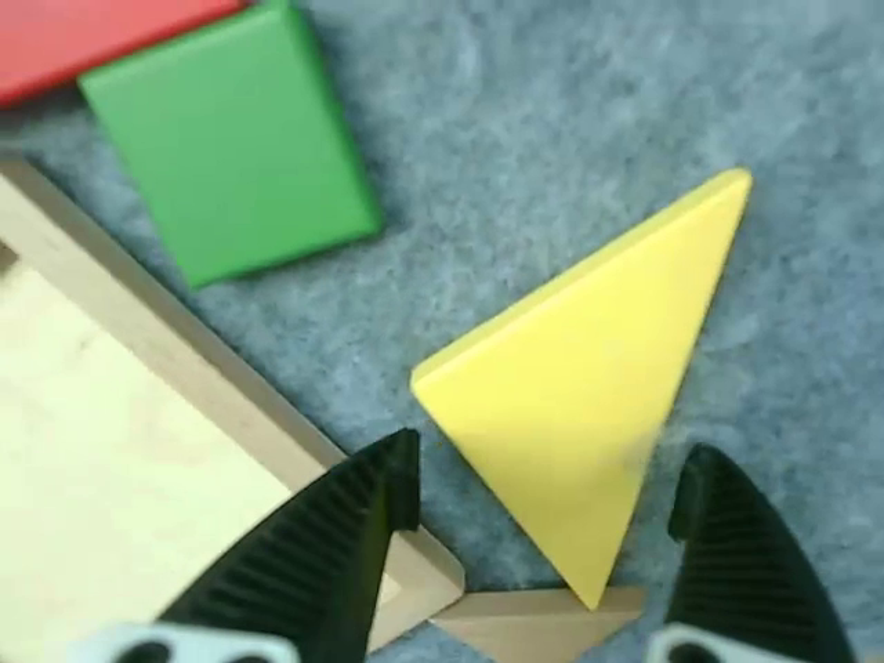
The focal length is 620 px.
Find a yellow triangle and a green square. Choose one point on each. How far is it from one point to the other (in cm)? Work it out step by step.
Yellow triangle: at (580, 388), depth ≈ 11.5 cm
Green square: at (228, 138), depth ≈ 9.7 cm
Gap in the image plane ≈ 7.1 cm
Depth gap = 11.5 − 9.7 = 1.8 cm
Total distance = √(gap in the image plane² + depth gap²) = √(7.1² + 1.8²) = 7.3 cm
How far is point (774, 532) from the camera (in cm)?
9.3
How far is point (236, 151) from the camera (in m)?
0.098
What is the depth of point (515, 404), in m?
0.117
